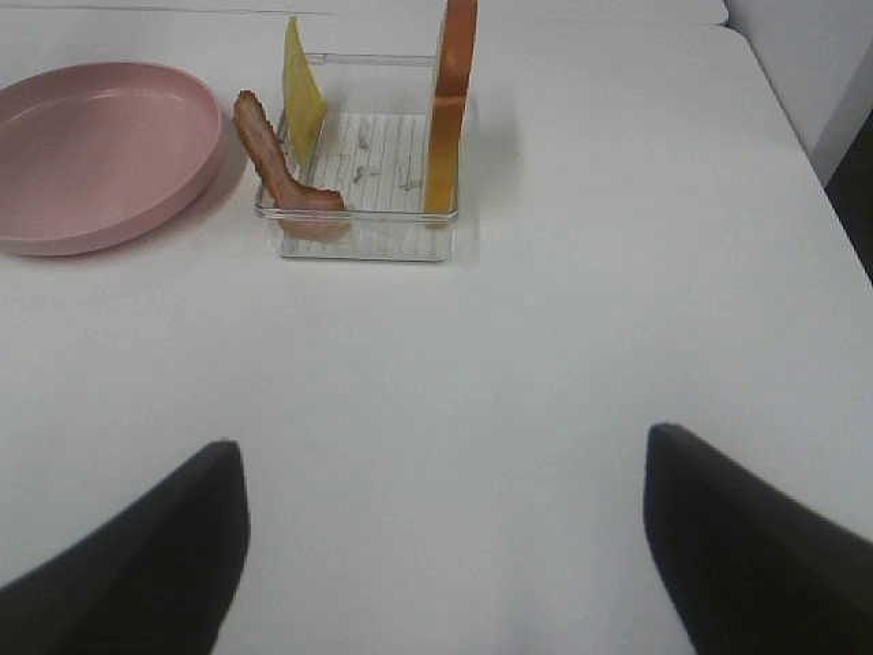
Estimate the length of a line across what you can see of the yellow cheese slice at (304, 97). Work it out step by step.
True size ≈ 9.1 cm
Edge pixels: (300, 41), (310, 162)
Size in the image = √((310 - 300)² + (162 - 41)²) = 121 px
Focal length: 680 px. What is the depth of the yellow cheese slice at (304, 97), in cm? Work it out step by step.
Distance = focal length × true size / size in the image = 680 × 9.1 / 121 = 51.1 cm
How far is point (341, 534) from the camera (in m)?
0.353
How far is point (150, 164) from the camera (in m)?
0.532
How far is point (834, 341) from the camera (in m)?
0.434
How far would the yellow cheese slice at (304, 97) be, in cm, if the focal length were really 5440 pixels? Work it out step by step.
Distance = focal length × true size / size in the image = 5440 × 9.1 / 121 = 409.1 cm
